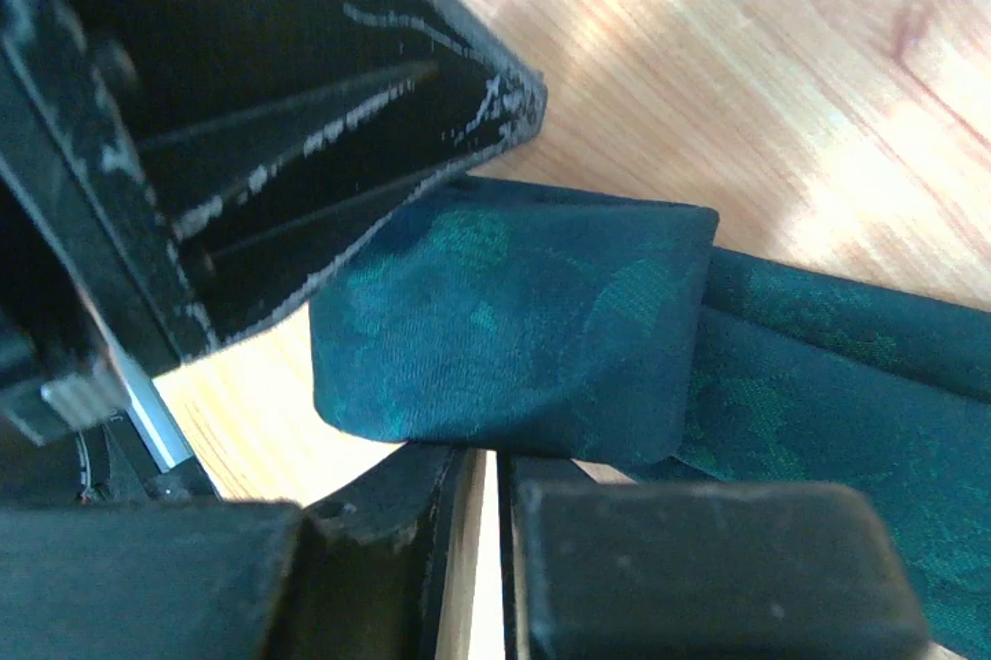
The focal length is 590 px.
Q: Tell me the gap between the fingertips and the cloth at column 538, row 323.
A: Roughly 60 mm.
